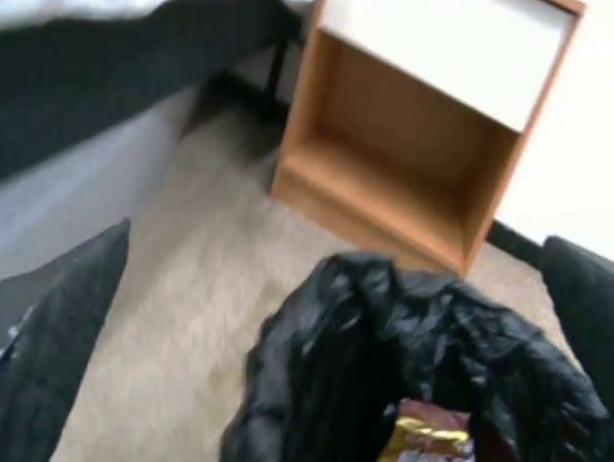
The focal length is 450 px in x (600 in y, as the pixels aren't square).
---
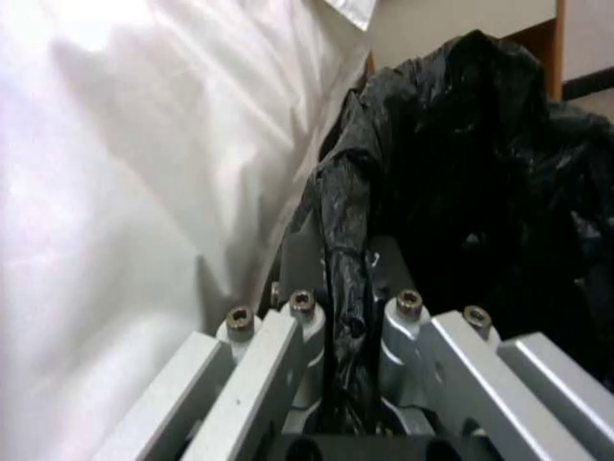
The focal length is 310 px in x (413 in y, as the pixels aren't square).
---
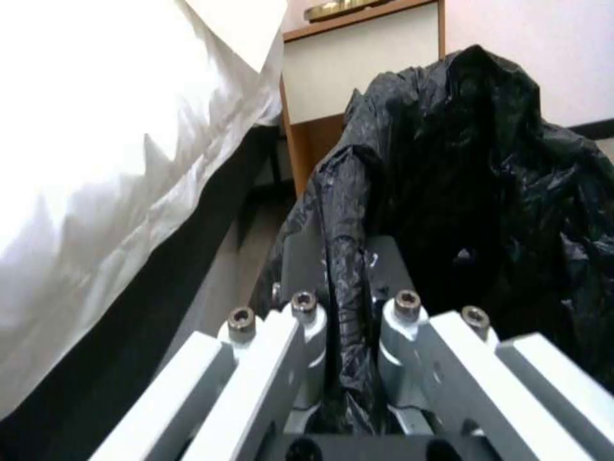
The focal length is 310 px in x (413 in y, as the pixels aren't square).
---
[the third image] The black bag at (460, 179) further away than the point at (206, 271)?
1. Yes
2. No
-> 2
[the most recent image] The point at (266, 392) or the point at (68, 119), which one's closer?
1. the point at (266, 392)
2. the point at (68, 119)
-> 1
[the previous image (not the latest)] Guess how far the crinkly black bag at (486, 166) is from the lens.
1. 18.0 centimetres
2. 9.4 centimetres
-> 1
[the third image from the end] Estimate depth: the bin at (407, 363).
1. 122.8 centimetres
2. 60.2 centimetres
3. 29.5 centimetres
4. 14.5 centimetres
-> 3
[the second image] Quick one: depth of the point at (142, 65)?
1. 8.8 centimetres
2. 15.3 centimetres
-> 2
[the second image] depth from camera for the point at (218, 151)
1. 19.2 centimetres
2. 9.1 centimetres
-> 1
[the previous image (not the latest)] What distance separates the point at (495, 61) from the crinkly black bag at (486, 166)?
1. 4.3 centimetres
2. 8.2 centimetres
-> 1
